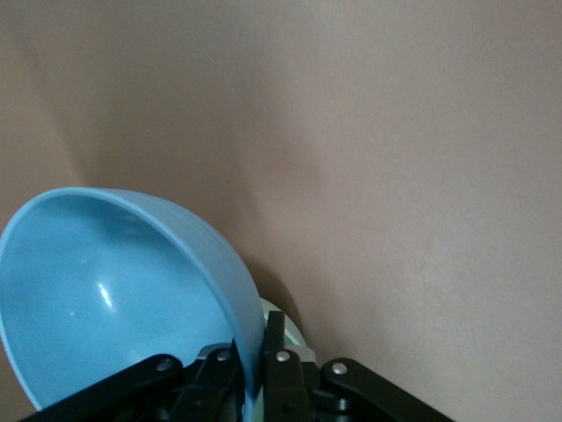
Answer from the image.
Question: What's the distance from my viewpoint to the point at column 233, row 210 (inches)? Roughly is fine.
Answer: The distance from the camera to the point at column 233, row 210 is 10 inches.

Question: Which is at a greater distance from the camera, the point at column 191, row 360 or the point at column 268, row 321?
Answer: In terms of distance to the camera, between the point at column 191, row 360 and the point at column 268, row 321 the larger belongs to the point at column 191, row 360.

Question: What is the distance between the blue bowl at column 114, row 298 and the point at column 202, row 405, measured point to point (inches)? Roughly is fine.
Answer: distance from the blue bowl at column 114, row 298 to the point at column 202, row 405 is roughly 5 inches

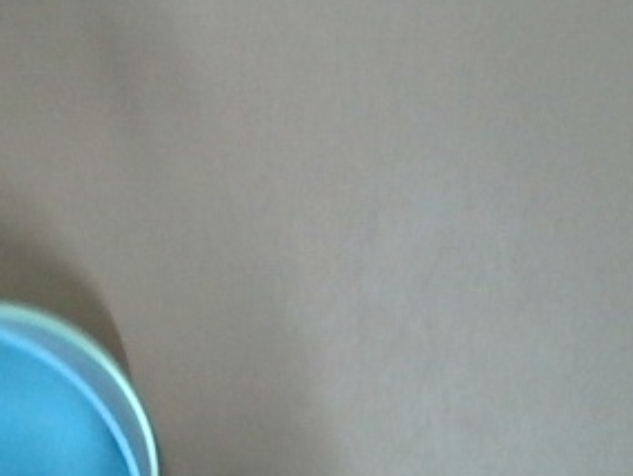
Question: What's the distance from my viewpoint to the point at column 336, row 187 (inches)? Roughly is fine.
Answer: The distance from the camera to the point at column 336, row 187 is 14 inches.

Question: What is the distance between the green bowl at column 136, row 439 and the point at column 201, row 379, measured point to point (inches)? Roughly is fine.
Answer: distance from the green bowl at column 136, row 439 to the point at column 201, row 379 is roughly 2 inches

